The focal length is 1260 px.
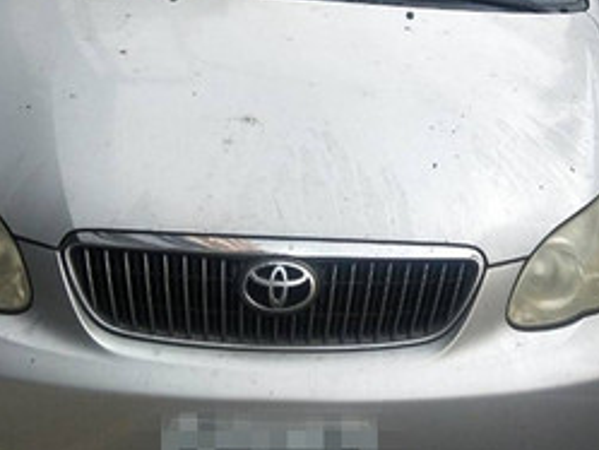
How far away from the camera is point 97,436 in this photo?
2217 millimetres

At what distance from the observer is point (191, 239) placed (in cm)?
223

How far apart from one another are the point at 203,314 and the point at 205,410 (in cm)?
17

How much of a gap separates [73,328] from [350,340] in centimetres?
48

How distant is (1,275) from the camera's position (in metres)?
2.31

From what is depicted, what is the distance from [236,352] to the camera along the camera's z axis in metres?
2.23

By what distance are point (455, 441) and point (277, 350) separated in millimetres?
352

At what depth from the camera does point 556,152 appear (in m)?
2.50

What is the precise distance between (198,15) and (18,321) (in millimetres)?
927

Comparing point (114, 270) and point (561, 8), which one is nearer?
point (114, 270)

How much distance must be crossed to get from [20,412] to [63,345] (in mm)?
134

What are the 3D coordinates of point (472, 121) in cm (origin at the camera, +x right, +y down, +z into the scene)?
(35, -21, 255)

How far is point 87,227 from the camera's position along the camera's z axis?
2.26 m

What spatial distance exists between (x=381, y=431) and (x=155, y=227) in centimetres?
53

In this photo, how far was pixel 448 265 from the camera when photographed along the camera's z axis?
7.40 feet

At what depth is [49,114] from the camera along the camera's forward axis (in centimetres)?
250

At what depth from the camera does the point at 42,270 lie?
7.47 ft

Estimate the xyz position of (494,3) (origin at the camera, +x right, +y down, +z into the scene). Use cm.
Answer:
(49, -55, 311)

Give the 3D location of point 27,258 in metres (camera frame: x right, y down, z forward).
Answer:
(-0.47, 0.06, 2.29)

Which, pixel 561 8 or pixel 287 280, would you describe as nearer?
pixel 287 280
